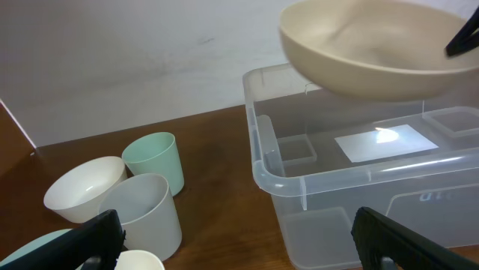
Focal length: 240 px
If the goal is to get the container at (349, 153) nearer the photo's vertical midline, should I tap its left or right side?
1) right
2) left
1
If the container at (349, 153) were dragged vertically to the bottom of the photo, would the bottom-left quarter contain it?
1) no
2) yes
1
